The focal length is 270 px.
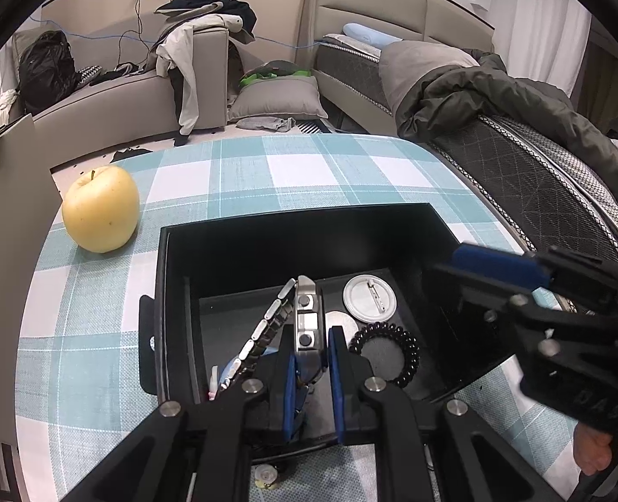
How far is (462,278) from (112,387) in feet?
0.688

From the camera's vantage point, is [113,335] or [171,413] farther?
[113,335]

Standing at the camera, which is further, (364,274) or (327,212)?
(364,274)

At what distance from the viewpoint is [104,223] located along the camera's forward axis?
0.159m

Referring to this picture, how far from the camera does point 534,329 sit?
0.059m

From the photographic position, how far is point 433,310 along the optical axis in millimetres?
172

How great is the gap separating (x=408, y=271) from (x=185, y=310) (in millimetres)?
160

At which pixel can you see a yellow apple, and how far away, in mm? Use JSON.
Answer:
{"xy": [101, 215], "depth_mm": 154}

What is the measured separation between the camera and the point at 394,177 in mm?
331

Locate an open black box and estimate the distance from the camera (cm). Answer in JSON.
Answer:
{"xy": [293, 233], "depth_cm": 15.6}

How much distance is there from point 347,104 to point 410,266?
3.803 ft

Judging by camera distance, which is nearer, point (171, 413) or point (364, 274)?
point (171, 413)

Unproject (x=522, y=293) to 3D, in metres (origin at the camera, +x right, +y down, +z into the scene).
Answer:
(0.081, 0.015, 0.076)

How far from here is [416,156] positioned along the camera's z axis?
15.56 inches

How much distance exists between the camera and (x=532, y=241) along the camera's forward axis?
460 millimetres

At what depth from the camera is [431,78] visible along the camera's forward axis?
22.54 inches

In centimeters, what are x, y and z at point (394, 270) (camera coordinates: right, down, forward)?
(7.1, 1.6, 21.3)

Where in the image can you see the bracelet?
(383, 327)

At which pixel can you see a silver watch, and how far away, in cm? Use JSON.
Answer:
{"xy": [308, 316], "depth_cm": 9.4}

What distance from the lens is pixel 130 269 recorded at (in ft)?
0.607

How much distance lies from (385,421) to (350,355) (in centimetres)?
3.5
